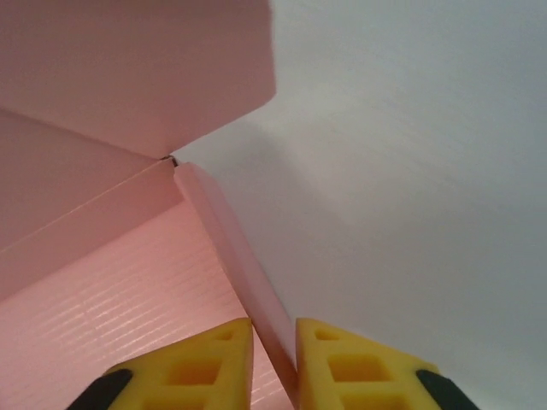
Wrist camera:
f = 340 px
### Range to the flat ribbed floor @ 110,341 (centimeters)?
13.3 cm

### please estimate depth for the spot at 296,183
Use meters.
0.129 m

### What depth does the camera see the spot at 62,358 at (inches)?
5.3 in

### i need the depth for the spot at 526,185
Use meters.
0.123 m

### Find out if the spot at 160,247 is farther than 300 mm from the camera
No

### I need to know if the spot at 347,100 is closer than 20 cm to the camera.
Yes

